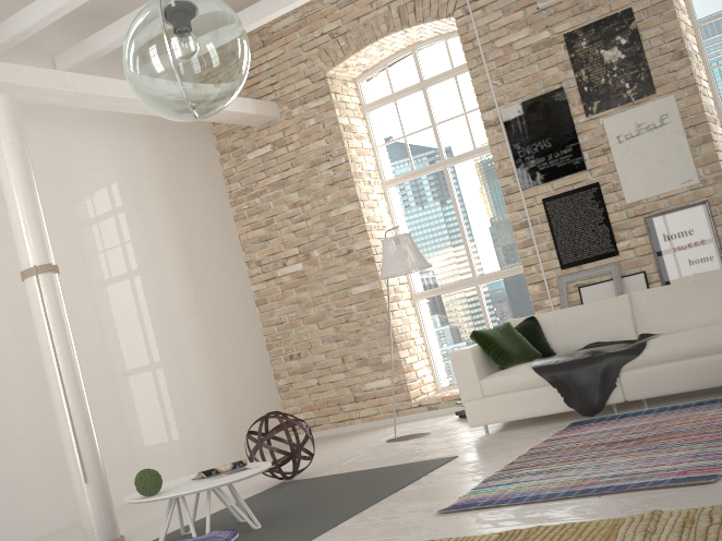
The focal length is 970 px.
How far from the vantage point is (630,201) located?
9199mm

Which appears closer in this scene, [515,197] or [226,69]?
[226,69]

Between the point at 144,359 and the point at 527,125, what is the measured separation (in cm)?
417

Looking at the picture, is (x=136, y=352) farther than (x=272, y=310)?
No

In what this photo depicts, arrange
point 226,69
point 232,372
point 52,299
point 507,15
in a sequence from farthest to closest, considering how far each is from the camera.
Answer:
point 232,372 → point 507,15 → point 52,299 → point 226,69

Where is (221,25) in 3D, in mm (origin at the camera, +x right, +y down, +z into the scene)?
(-515, -911, 3633)

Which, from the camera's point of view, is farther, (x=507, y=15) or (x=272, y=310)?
(x=272, y=310)

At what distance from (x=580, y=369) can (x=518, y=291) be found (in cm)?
315

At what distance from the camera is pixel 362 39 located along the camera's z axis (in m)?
10.3

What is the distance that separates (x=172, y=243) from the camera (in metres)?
9.97

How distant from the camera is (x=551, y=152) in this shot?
31.1 ft

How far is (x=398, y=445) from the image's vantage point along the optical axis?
8.27 metres

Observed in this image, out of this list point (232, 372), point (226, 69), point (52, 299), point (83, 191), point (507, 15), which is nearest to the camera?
point (226, 69)

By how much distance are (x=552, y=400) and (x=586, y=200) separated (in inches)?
101

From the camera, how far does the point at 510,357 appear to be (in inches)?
306

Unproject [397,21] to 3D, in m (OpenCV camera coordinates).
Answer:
(0.33, -2.47, 10.09)

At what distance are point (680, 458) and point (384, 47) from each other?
6.42 meters

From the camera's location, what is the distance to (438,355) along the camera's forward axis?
35.6 ft

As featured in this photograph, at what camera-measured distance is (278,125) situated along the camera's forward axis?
1077 cm

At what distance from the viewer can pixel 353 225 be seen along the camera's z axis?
1043 cm

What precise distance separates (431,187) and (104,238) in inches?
143

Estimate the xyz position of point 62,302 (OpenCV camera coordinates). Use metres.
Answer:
(-1.96, 0.21, 6.23)

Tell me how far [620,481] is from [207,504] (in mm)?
2175
